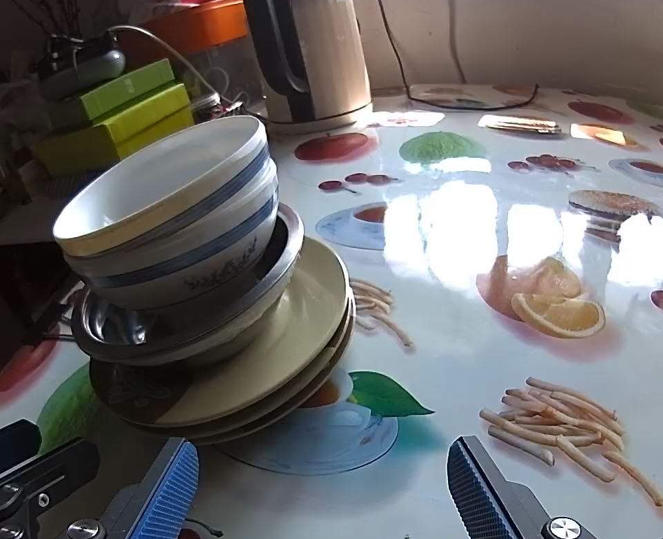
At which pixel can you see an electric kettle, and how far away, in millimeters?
[313,40], 452 millimeters

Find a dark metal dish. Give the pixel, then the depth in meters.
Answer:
(108, 325), 0.192 meters

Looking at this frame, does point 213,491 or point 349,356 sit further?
point 349,356

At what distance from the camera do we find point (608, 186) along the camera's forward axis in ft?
1.01

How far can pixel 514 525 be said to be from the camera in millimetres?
70

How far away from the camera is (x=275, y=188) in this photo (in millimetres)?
188

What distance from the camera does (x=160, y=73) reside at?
535 millimetres

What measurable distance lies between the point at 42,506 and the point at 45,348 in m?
0.22

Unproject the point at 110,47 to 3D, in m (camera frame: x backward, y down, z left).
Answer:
(-0.491, -0.332, 0.308)

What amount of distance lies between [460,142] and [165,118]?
1.284 ft

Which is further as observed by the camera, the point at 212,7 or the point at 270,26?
the point at 212,7

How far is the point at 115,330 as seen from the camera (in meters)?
0.19

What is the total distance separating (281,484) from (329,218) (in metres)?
0.21

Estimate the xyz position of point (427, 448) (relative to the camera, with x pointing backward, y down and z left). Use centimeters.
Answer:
(-16.3, 7.4, -4.1)

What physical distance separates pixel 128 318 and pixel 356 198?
213 millimetres

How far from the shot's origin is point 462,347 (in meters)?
0.20

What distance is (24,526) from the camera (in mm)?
83

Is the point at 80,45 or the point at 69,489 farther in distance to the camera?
the point at 80,45

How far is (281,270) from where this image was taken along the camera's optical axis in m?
0.18

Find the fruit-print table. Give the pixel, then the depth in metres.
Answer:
(459, 290), 0.238 metres
